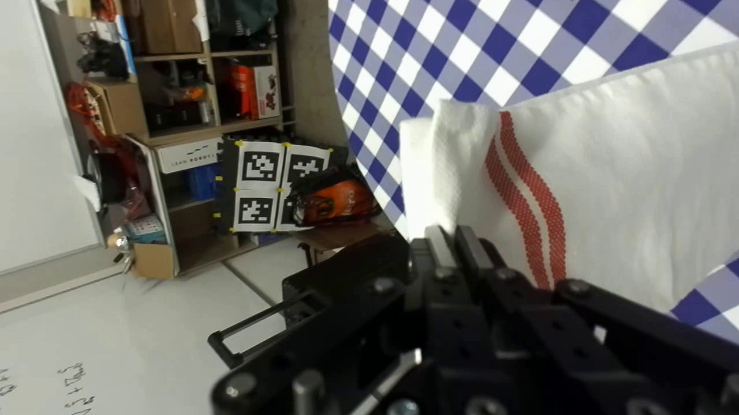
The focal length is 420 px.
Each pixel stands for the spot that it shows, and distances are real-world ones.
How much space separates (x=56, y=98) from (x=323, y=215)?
4.682 feet

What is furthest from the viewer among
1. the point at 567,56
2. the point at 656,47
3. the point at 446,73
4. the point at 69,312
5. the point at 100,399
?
the point at 69,312

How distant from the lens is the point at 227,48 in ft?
6.380

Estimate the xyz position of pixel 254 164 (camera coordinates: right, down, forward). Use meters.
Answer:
(-0.550, -0.207, 2.026)

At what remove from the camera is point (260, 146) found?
1990mm

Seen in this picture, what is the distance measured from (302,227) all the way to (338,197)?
0.285 metres

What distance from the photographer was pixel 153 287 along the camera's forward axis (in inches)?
83.32

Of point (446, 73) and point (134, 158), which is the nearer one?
point (446, 73)

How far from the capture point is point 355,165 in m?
2.053

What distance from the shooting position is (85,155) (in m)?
2.163

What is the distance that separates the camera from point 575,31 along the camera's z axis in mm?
529

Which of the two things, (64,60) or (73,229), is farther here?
(73,229)

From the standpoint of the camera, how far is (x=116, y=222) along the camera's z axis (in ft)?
7.084

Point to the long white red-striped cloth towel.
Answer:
(618,173)

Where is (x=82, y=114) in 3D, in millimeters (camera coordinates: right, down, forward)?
(-1387, -449, 2048)

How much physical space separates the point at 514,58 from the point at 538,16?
0.060m

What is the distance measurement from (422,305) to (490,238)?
0.076 meters

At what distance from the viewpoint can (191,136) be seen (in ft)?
6.343
